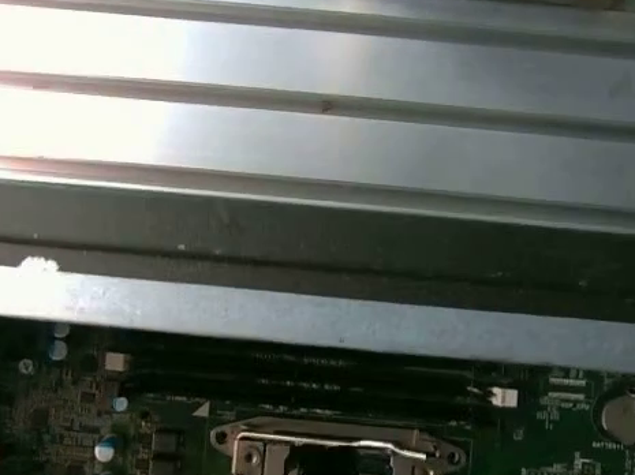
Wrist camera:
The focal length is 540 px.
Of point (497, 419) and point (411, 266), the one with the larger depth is point (497, 419).
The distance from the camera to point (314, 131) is 25.1 cm.
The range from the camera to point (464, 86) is 25.5 cm.
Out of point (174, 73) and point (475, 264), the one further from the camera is point (174, 73).
